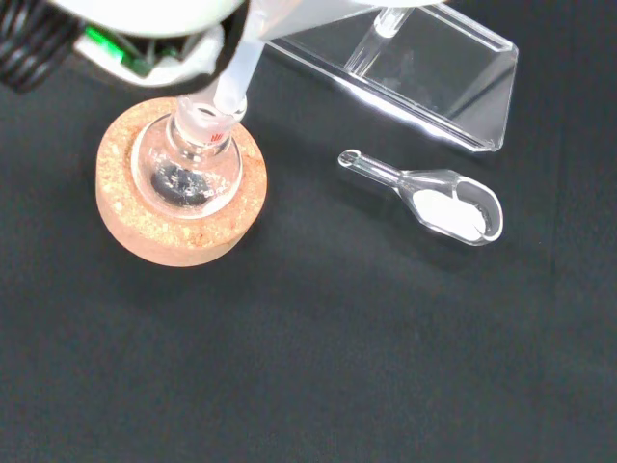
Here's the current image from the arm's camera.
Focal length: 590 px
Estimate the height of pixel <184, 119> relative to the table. 8.0 cm
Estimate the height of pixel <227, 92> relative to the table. 10.9 cm
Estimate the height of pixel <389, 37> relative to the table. 0.0 cm
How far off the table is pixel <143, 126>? 2.8 cm
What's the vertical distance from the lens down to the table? 28.3 cm
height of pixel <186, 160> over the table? 5.1 cm
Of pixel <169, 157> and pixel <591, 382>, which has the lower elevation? pixel <591, 382>
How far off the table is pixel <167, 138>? 5.4 cm
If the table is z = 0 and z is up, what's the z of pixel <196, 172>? 4.4 cm
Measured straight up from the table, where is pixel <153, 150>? 3.9 cm
